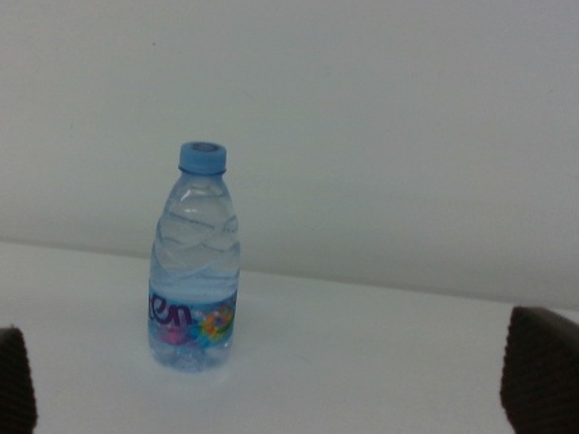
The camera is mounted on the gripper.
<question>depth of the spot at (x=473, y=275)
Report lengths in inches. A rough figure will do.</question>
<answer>Around 27 inches</answer>
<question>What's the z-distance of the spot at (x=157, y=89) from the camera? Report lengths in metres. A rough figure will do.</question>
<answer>Around 0.60 metres</answer>
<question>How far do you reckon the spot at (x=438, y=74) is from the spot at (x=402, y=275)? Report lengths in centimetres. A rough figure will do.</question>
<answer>Around 22 centimetres</answer>
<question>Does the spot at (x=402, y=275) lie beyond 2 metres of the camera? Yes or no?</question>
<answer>No</answer>
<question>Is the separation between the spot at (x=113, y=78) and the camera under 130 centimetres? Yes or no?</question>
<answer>Yes</answer>
